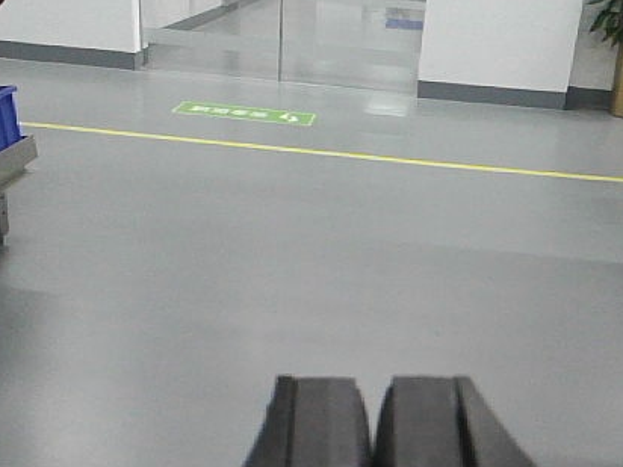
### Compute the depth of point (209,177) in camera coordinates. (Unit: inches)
124.5 inches, roughly.

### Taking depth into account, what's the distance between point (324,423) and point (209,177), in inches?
Around 122.0 inches, point to point.

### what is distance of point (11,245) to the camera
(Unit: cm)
Point (11,245) sits about 244.8 centimeters away.

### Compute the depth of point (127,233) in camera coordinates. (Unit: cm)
Close to 257.3 centimeters.

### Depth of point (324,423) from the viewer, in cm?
Somewhere near 10.2 centimeters.

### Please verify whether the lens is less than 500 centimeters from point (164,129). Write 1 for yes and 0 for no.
1

